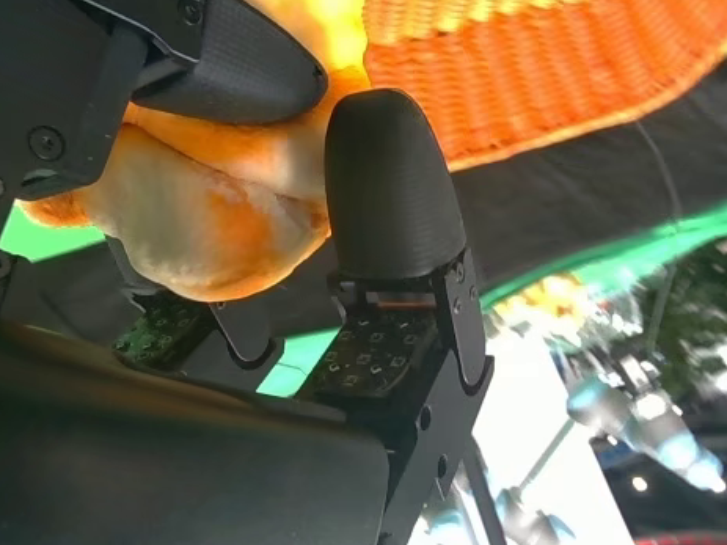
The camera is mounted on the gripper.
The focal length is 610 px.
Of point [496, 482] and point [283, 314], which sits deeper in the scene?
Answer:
Point [496, 482]
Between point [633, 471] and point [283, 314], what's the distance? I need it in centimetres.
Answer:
Approximately 445.2 centimeters
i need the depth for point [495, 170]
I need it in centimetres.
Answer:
Approximately 95.4 centimeters
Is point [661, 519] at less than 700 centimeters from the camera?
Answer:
Yes
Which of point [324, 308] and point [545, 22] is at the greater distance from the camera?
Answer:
Point [324, 308]
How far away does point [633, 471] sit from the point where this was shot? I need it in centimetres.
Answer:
Approximately 447.1 centimeters
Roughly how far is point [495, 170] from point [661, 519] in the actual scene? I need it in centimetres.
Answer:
Approximately 452.0 centimeters
